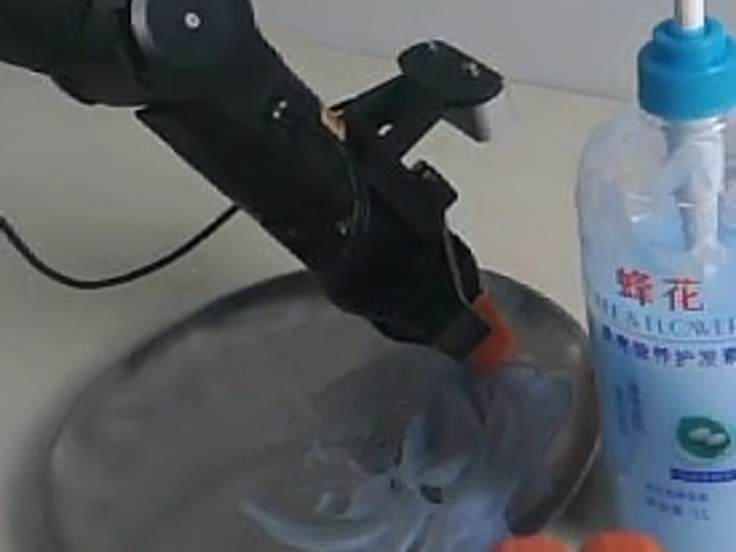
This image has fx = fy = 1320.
**Compute the depth of the spot at pixel [389, 28] in camera coordinates.**
37 in.

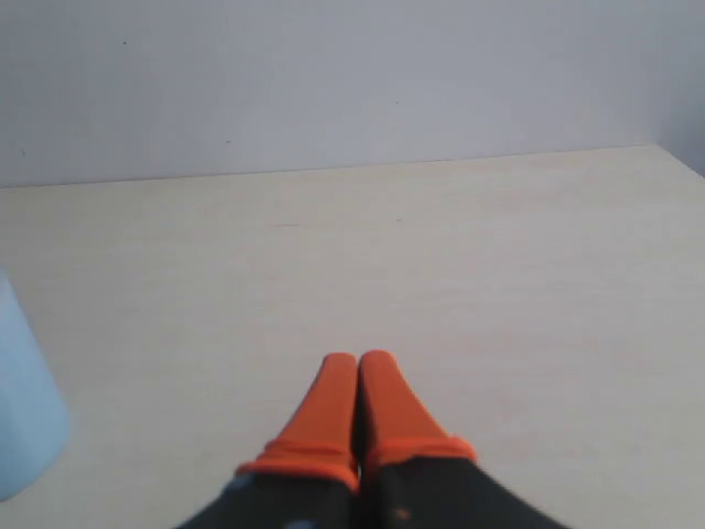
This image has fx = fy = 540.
**Compute the depth of the spot at pixel [170, 409] in camera coordinates.**
15 in.

